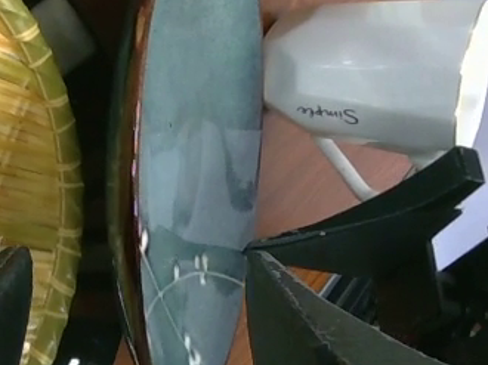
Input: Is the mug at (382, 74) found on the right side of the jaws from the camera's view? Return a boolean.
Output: True
